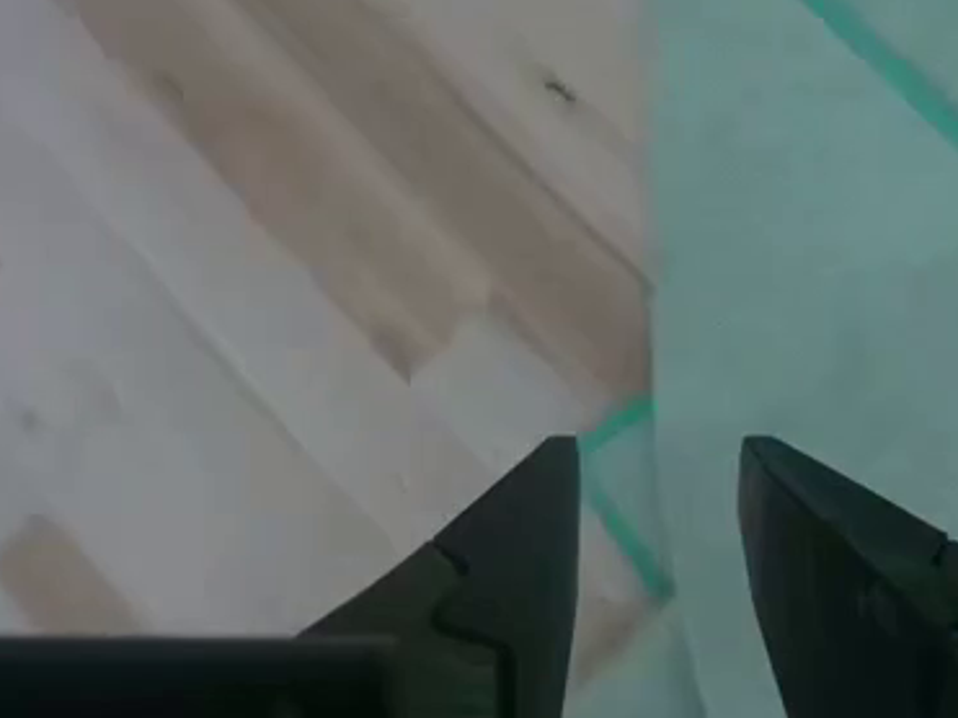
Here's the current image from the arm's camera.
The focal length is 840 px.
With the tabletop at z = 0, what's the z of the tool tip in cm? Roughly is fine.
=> 15 centimetres
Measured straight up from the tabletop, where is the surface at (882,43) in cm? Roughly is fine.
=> 0 centimetres
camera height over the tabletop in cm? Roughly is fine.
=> 26 centimetres
